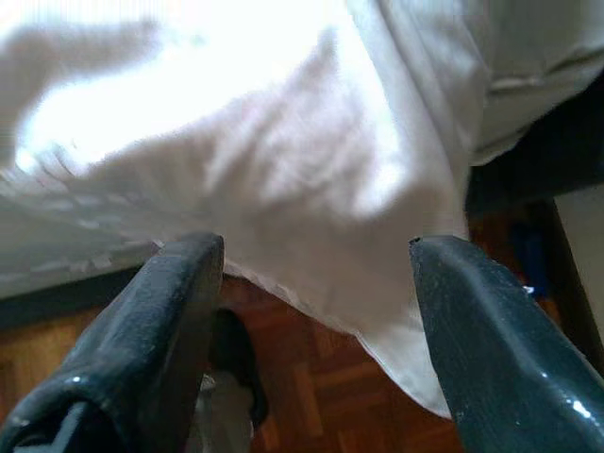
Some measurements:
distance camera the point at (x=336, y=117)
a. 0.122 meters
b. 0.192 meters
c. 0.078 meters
a.

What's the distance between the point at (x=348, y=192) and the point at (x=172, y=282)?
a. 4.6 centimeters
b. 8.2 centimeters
b.

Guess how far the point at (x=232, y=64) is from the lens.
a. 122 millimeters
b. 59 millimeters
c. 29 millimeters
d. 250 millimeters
a.

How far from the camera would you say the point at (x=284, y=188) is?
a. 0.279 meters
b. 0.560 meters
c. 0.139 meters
c.

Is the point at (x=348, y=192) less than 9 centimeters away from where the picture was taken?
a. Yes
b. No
b.

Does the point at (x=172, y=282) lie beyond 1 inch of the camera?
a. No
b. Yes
b.

